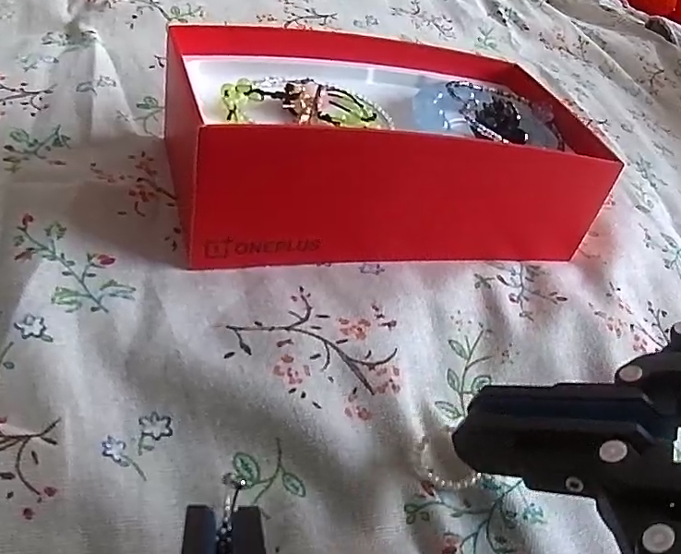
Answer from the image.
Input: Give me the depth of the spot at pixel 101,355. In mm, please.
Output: Around 153 millimetres
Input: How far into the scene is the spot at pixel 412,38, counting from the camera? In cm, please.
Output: Around 40.3 centimetres
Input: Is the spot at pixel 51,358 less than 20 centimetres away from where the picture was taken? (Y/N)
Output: Y
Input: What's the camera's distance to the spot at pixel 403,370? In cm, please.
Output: Around 18.0 centimetres
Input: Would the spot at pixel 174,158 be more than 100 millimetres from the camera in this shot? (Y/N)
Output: Y
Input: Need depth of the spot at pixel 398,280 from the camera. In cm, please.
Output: Around 21.0 centimetres
